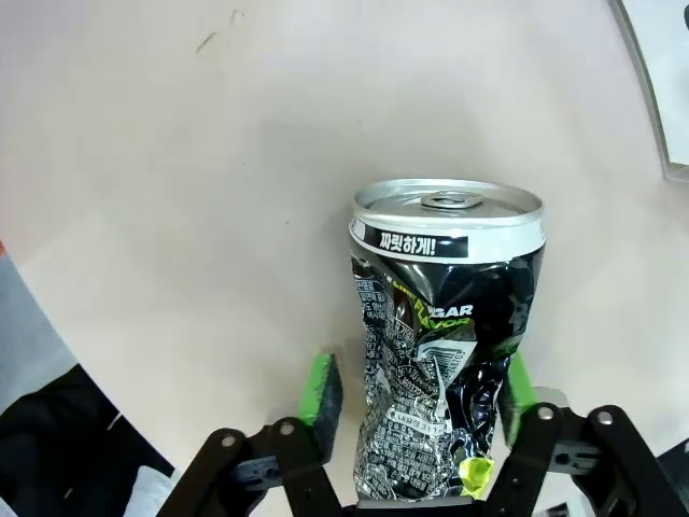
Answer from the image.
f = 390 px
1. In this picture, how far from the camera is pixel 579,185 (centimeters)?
That's 12.5 cm.
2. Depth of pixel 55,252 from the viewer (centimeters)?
Estimated at 15.8 cm.
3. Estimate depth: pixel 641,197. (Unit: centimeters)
12.3 cm.
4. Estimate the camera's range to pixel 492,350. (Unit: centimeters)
About 10.5 cm from the camera.
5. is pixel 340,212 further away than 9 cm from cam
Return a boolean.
true
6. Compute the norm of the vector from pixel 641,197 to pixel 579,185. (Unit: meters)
~0.032 m
